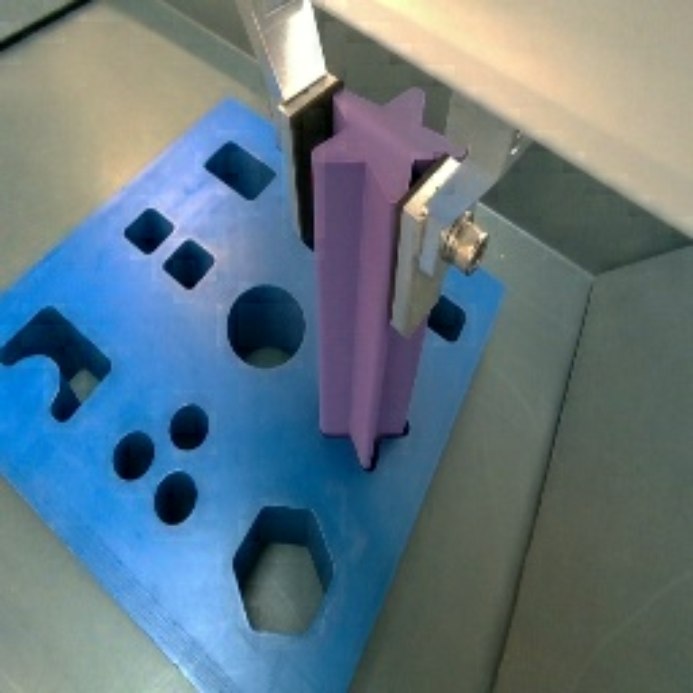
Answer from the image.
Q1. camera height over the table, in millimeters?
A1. 238 mm.

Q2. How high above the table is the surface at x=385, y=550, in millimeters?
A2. 49 mm.

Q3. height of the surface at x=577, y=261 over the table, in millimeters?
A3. 0 mm.

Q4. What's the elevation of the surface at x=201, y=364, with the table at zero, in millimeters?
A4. 49 mm.

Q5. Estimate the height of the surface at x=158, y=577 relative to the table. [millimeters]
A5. 49 mm.

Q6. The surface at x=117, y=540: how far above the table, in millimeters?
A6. 50 mm.

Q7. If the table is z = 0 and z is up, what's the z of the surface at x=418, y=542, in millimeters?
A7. 0 mm.

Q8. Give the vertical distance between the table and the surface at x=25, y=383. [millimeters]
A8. 49 mm.

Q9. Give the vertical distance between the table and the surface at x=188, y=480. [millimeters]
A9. 45 mm.

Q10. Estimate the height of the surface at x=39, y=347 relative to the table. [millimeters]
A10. 34 mm.

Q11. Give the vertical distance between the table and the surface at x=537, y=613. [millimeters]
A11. 19 mm.

